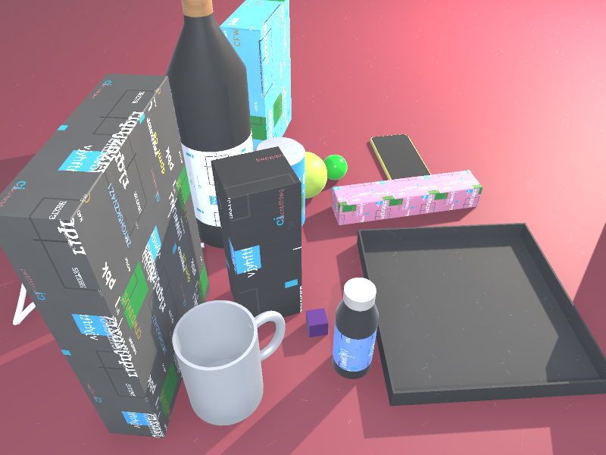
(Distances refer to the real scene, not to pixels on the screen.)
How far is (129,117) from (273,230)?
0.174 meters

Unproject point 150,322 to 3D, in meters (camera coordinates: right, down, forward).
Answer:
(-0.130, 0.081, 0.419)

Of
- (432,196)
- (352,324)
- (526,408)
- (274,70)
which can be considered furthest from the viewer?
(274,70)

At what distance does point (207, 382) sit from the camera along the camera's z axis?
429mm

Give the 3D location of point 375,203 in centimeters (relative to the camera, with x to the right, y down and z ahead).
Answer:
(10.1, -3.3, 68.5)

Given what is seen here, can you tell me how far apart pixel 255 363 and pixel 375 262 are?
0.814 feet

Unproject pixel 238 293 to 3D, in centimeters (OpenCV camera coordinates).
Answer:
(-7.0, 7.2, 53.4)

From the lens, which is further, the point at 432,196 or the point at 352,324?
the point at 432,196

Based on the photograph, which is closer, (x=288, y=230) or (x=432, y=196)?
(x=288, y=230)

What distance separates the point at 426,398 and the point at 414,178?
13.26 inches

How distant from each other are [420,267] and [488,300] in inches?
3.63

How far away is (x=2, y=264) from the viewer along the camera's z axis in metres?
0.645

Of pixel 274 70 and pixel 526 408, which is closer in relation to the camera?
pixel 526 408

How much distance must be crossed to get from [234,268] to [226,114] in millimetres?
168

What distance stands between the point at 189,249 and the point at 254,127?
31.5 centimetres

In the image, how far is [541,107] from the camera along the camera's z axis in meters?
0.953

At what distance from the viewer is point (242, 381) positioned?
1.459ft

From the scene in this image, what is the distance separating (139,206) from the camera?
1.245 ft

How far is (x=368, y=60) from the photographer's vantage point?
111.4cm

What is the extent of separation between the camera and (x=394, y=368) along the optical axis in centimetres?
52.7

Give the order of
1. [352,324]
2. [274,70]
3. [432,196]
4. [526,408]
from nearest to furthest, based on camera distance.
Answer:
[352,324], [526,408], [432,196], [274,70]

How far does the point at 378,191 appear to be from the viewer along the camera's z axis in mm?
699

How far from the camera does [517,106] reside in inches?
37.62
